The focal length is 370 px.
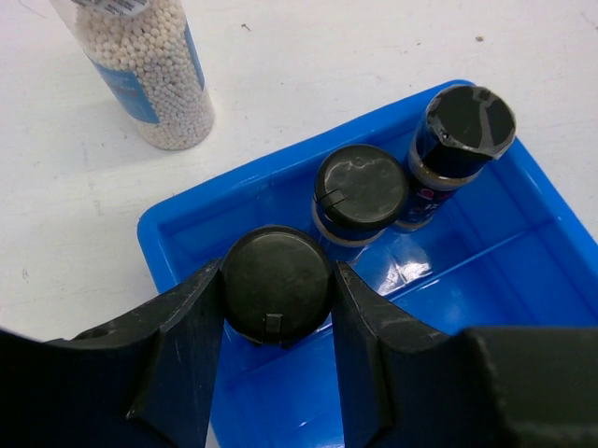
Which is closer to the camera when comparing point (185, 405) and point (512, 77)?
point (185, 405)

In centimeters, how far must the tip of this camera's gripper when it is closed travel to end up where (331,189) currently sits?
4.0

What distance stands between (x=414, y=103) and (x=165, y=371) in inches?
7.19

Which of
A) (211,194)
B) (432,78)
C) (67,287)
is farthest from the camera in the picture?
(432,78)

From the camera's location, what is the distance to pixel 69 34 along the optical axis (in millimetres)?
313

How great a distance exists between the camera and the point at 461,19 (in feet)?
1.08

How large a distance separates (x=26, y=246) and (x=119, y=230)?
6.5 centimetres

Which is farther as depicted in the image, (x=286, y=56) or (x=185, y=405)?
(x=286, y=56)

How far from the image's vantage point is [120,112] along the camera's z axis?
290 millimetres

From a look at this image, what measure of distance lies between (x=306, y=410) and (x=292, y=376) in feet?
0.07

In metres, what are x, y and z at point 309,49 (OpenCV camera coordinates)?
(0.015, -0.154, 0.314)

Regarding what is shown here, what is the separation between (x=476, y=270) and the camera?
24.8 centimetres

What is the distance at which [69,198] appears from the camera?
267 millimetres

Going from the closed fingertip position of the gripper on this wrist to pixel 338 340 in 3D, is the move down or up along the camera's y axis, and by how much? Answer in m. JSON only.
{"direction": "down", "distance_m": 0.020}

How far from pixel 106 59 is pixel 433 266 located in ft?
0.77

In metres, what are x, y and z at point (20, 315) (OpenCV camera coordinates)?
(-0.181, 0.058, 0.241)

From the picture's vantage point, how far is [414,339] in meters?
0.07

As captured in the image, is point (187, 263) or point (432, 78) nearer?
point (187, 263)

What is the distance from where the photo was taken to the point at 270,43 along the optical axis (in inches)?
12.38

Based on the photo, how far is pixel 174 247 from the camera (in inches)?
7.47

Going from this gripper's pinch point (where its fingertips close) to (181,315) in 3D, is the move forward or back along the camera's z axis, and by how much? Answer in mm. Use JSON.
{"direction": "back", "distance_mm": 59}

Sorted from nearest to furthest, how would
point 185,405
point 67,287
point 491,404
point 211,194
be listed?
1. point 491,404
2. point 185,405
3. point 211,194
4. point 67,287

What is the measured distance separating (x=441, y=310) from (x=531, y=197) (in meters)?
0.09

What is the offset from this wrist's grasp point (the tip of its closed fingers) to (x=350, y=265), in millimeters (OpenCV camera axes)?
(44, 8, 90)

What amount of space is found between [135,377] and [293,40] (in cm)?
31.5

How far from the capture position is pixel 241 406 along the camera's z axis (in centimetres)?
18.1

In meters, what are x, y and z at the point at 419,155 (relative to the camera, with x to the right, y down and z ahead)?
(0.065, -0.037, 0.186)
